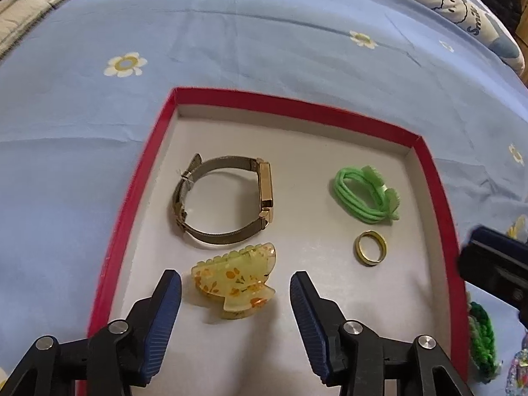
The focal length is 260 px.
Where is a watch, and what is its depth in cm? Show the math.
Pixel: (199, 168)
Edges: (173, 197), (272, 202)
Span in the image = √((272 − 173)² + (202 − 197)²) = 99 px
True span ≈ 5.9 cm
Depth = focal length × true span / span in the image = 260 × 5.9 / 99 = 15.5 cm
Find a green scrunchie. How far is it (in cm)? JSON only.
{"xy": [386, 199], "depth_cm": 16.2}
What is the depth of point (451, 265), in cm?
13.3
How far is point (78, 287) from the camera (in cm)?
13.2
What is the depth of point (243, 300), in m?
0.12
